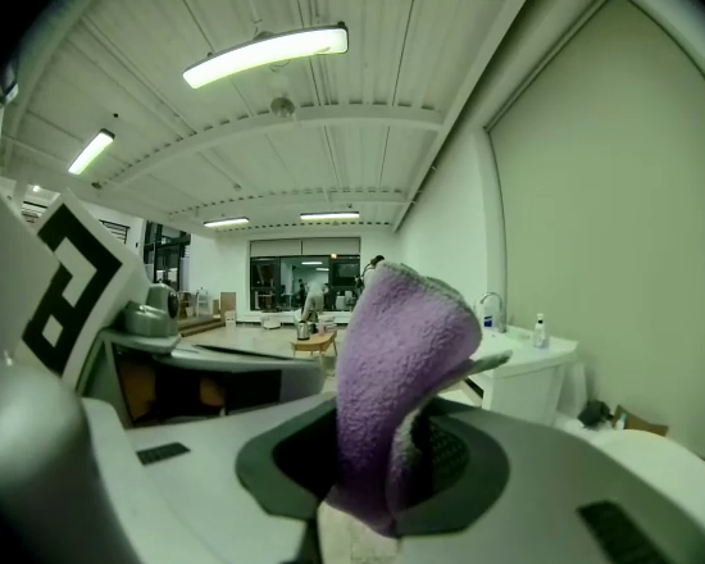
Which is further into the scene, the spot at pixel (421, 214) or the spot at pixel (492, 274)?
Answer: the spot at pixel (421, 214)
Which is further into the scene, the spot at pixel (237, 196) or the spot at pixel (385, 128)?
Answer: the spot at pixel (237, 196)
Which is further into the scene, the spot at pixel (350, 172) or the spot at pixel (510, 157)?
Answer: the spot at pixel (350, 172)
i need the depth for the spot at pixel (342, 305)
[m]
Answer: roughly 5.01m
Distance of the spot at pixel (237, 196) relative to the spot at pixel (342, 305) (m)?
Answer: roughly 3.44m
